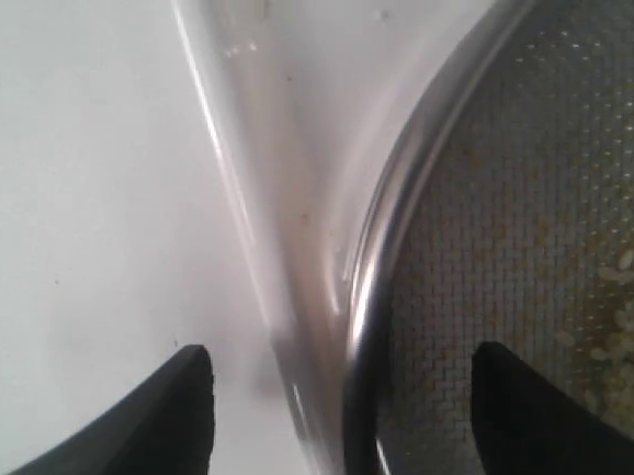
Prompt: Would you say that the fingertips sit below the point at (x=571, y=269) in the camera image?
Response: yes

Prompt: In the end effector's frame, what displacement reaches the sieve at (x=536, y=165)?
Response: right by 4.7 cm; up by 4.3 cm; forward by 2.7 cm

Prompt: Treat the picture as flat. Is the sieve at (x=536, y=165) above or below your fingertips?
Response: above

